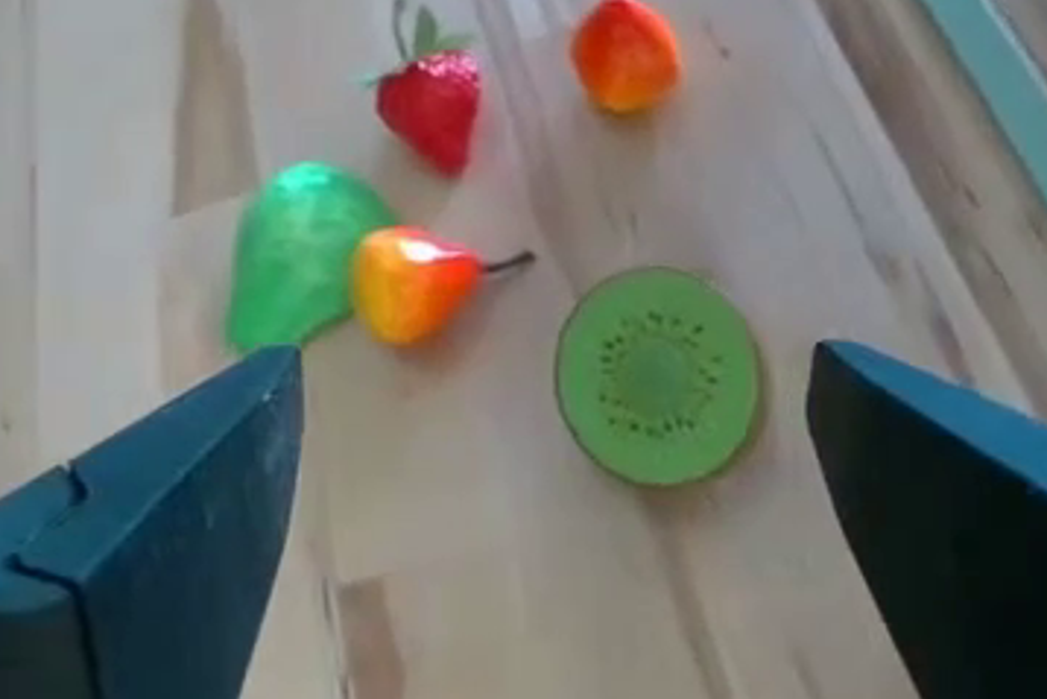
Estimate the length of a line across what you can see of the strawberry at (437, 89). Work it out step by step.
Physical size: about 2.8 cm
Opposite edges: (385, 76), (479, 100)
Apparent size = sqrt((479 - 385)^2 + (100 - 76)^2) = 97 px
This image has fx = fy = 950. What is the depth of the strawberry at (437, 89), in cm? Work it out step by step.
Distance from the camera = focal length * physical size / apparent size = 950 * 2.8 / 97 = 27.4 cm
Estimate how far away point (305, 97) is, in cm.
31.6
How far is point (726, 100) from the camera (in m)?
0.277
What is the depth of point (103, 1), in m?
0.363
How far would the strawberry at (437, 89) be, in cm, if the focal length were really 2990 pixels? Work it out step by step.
Distance from the camera = focal length * physical size / apparent size = 2990 * 2.8 / 97 = 86.3 cm
